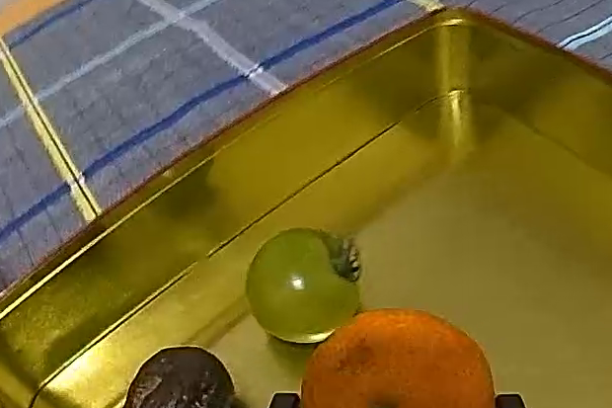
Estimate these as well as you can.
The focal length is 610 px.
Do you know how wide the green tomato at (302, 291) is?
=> The real width of the green tomato at (302, 291) is roughly 0.036m.
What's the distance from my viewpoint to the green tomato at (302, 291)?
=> From the viewpoint of this photo, the green tomato at (302, 291) is 0.182m away.
